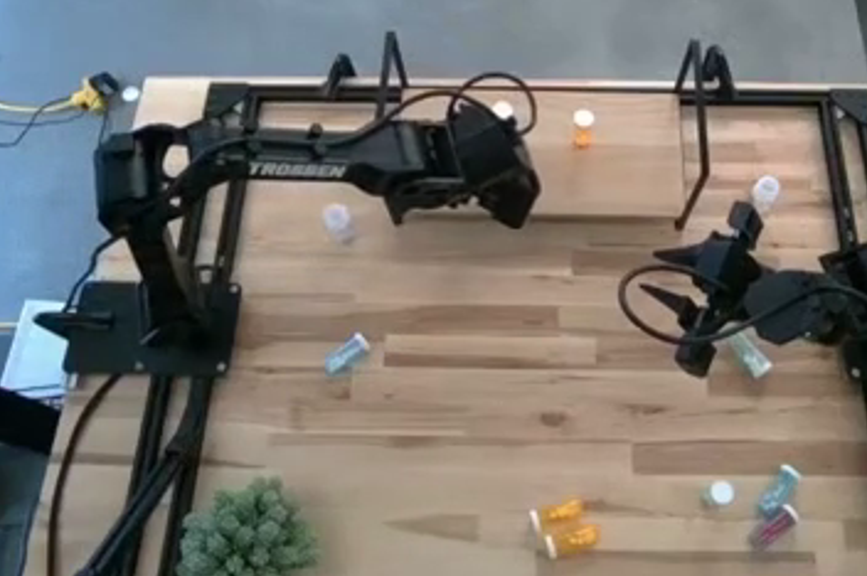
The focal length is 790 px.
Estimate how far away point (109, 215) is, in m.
0.684
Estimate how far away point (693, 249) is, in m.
0.826
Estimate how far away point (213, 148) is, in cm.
68.6
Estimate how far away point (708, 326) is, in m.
0.792
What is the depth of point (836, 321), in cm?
69.4
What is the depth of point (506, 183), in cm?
94.0
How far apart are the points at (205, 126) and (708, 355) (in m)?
0.518
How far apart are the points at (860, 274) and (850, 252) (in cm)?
2.2
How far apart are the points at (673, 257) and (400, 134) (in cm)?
31.5
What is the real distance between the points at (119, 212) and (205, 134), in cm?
10.1
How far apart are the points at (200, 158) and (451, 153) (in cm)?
24.8
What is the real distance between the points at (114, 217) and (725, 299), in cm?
55.2
